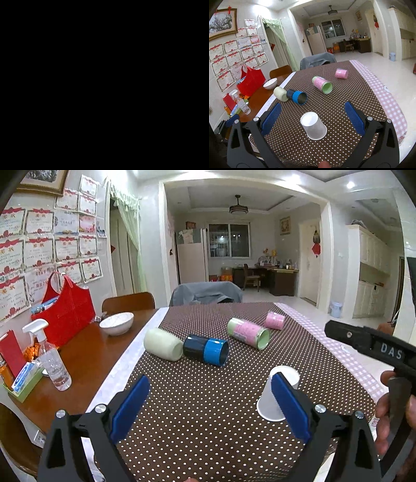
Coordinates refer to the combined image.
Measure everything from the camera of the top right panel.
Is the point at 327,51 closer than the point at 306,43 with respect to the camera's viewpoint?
No

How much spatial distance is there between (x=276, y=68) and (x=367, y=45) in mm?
3898

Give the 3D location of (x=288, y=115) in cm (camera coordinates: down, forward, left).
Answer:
(17.0, 34.3, 11.4)

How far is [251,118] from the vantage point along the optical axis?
0.361m

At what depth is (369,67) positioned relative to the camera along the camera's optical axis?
1835 mm

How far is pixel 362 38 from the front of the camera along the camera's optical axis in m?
2.819

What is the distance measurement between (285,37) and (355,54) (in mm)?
2951

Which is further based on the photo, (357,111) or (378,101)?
(378,101)

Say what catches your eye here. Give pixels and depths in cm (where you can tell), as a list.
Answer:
- brown dotted tablecloth (325, 98): 38.4 cm
- pink checked cloth (387, 98)
- white paper cup (314, 126): 18.5 cm

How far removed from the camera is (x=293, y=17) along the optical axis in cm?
195.8

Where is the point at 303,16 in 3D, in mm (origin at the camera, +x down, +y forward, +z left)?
(-3209, 3080, 477)

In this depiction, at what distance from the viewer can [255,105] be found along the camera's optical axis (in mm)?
504

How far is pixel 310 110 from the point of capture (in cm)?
33.9

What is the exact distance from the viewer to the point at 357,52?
3.429 metres

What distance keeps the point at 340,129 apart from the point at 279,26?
2.628 metres

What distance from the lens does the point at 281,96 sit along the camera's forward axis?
1.379ft

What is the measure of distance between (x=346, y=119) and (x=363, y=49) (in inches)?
154.03
